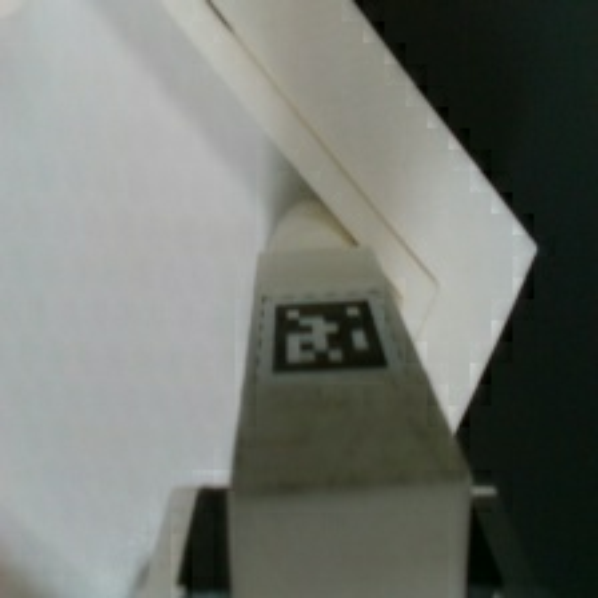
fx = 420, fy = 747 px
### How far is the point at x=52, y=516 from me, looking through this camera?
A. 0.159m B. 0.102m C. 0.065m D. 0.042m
A

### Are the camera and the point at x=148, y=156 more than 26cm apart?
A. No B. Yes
A

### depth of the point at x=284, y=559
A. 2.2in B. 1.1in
A

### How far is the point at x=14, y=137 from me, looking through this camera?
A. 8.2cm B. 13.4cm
B

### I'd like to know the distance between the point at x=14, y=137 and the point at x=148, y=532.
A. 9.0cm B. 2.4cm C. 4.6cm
A

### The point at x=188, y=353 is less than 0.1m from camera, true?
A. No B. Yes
A

